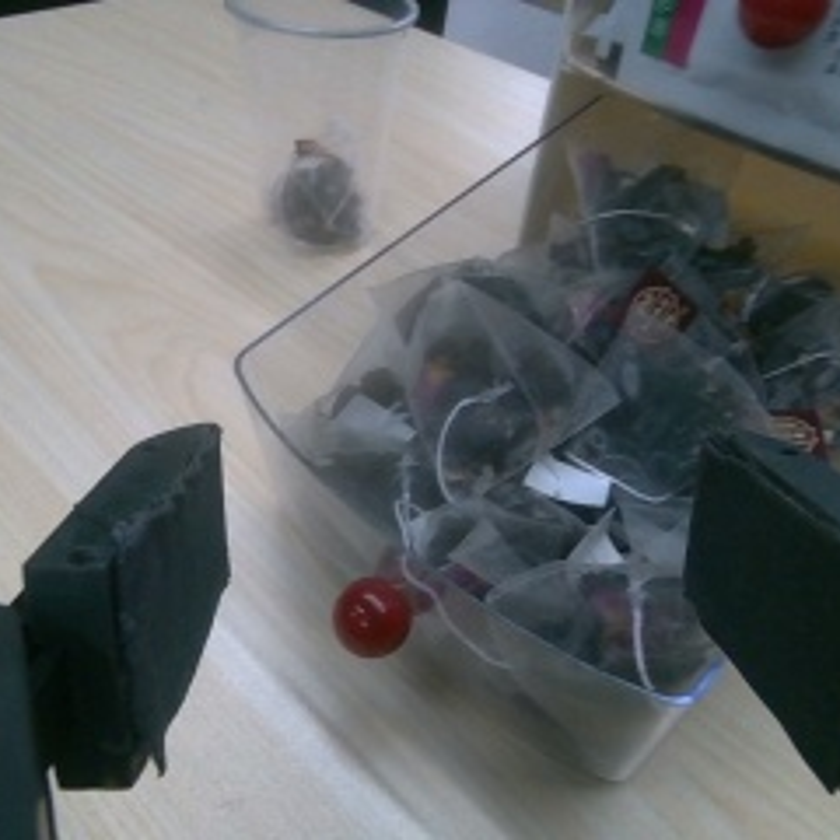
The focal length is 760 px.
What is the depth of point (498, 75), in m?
0.492
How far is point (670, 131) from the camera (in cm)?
21.7
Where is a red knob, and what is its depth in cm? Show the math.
Location: (372, 617)
Edge pixels: (334, 617), (411, 617)
Span in pixels = 411 - 334 = 77 px
Physical span ≈ 1.7 cm
Depth = focal length × physical span / span in pixels = 760 × 1.7 / 77 = 16.8 cm
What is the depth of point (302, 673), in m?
0.190
